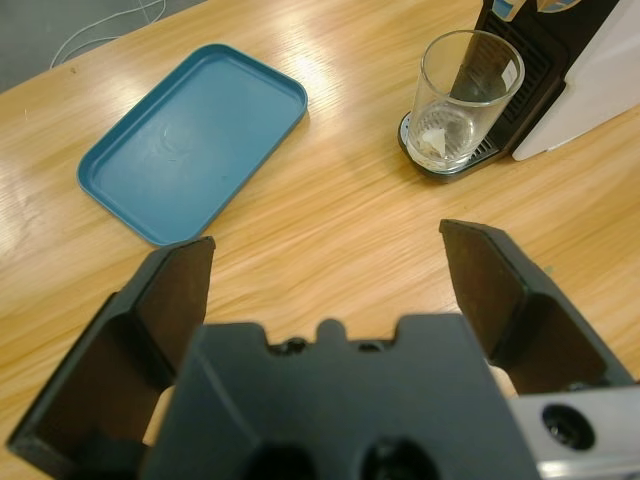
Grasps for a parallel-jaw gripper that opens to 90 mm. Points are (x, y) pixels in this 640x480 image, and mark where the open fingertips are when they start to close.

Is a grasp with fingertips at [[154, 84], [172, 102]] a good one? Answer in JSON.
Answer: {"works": true}

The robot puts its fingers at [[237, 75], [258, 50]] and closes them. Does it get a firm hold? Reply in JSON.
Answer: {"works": true}

